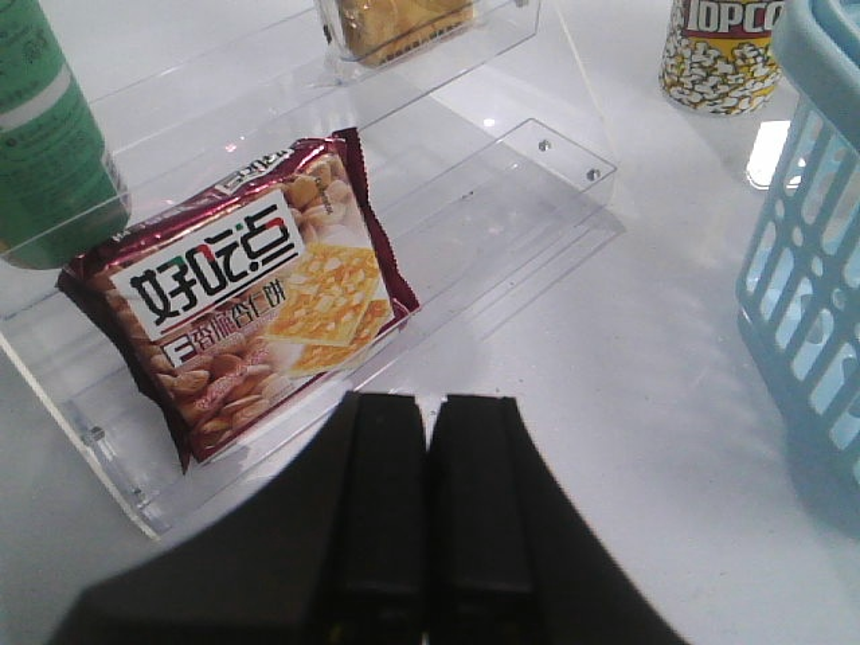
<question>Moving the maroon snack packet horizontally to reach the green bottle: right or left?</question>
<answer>Left</answer>
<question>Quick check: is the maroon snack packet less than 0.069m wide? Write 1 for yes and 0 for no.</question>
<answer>0</answer>
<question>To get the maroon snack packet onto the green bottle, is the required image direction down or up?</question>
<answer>Up</answer>
